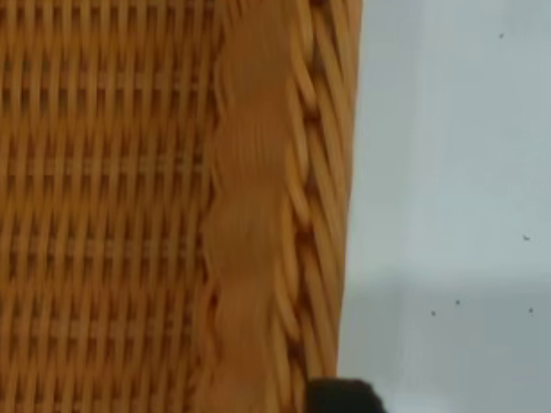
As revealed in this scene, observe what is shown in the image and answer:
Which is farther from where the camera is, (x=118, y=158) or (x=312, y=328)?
(x=118, y=158)

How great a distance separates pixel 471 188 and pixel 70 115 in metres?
0.114

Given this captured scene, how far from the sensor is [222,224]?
0.296 metres

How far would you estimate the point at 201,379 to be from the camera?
298mm

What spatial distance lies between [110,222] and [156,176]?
1.9cm

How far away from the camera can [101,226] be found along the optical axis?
1.002 feet

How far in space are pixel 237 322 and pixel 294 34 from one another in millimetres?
75

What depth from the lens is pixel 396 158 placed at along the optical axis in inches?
12.26

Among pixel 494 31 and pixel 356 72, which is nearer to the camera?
pixel 356 72

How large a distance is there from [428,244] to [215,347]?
0.217 ft

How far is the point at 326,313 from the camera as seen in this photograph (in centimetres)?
23.1

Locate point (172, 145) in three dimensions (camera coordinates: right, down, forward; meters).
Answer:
(-0.029, -0.017, 0.307)

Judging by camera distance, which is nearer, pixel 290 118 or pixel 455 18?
pixel 290 118

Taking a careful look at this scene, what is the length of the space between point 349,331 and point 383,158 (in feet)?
0.163

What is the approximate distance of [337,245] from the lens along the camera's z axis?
9.12 inches

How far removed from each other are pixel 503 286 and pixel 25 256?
0.435 feet

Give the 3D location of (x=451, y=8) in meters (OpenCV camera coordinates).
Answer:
(0.049, -0.056, 0.315)

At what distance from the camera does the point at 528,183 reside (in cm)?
30.8

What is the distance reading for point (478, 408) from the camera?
0.992ft

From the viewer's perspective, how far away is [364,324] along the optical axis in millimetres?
307

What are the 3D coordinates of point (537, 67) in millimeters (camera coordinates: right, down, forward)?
(72, -38, 311)
